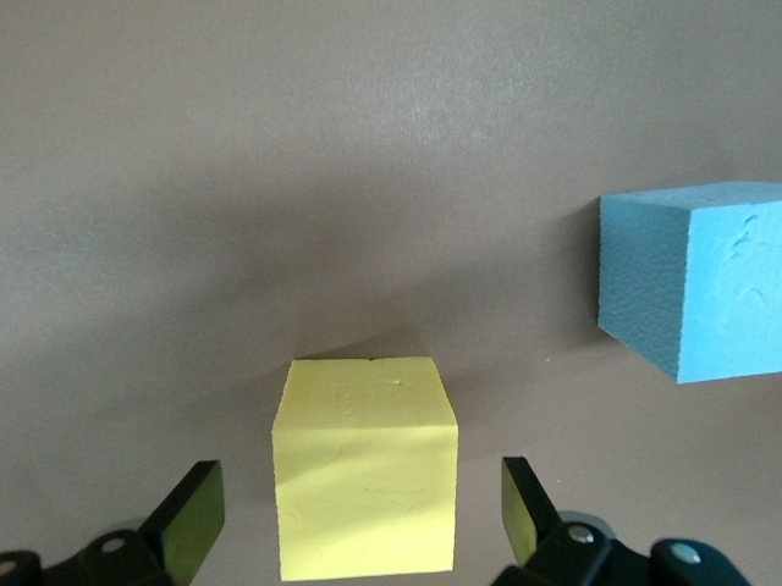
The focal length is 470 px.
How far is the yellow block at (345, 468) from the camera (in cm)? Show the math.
Physical size ≈ 6.0 cm
Edges: (275, 471), (456, 464)
Size in the image = √((456 − 275)² + (471 − 464)²) = 181 px
Distance = focal length × physical size / size in the image = 470 × 6.0 / 181 = 15.6 cm
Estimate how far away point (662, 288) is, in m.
0.157
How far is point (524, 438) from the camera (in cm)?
22.5
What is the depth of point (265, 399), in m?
0.211
